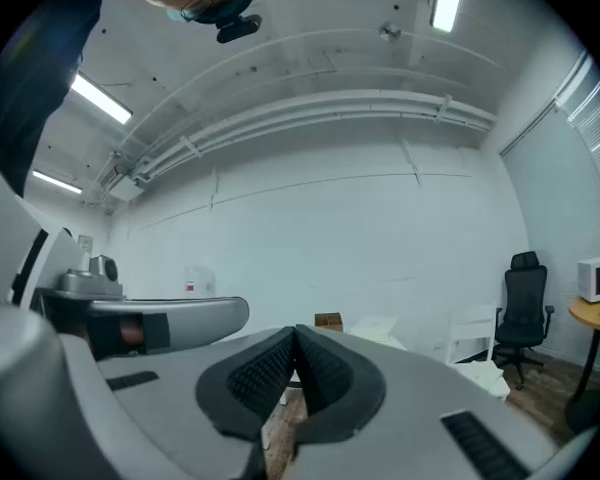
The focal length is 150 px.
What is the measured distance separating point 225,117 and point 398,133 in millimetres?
2136

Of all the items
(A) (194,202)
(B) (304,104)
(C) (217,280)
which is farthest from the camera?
(A) (194,202)

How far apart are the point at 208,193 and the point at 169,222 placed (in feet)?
2.85

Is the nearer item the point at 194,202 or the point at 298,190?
the point at 298,190

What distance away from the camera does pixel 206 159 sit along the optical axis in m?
2.08

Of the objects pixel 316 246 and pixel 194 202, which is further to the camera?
pixel 194 202

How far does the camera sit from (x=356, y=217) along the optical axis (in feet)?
4.77

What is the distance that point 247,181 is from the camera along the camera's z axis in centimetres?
180.6

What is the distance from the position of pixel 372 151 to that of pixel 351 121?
607mm

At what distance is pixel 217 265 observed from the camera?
1.65 metres

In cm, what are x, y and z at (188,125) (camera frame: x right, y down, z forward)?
(-141.2, -150.0, 147.7)

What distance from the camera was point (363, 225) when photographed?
4.666 feet

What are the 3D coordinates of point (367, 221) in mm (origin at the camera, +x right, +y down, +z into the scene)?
(647, -180, 1423)

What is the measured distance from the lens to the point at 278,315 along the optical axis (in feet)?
4.56

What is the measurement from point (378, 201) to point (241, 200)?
1516 mm

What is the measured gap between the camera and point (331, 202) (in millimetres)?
1535

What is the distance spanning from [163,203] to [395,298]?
355.2cm

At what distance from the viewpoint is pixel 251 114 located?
129.4 cm

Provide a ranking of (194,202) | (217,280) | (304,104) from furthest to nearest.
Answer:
(194,202)
(217,280)
(304,104)

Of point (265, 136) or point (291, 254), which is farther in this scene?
point (265, 136)

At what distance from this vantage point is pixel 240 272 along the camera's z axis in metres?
1.56

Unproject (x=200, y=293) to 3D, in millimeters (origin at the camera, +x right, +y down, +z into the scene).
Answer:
(-1072, 568, 1439)

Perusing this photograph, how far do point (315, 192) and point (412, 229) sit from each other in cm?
103.7
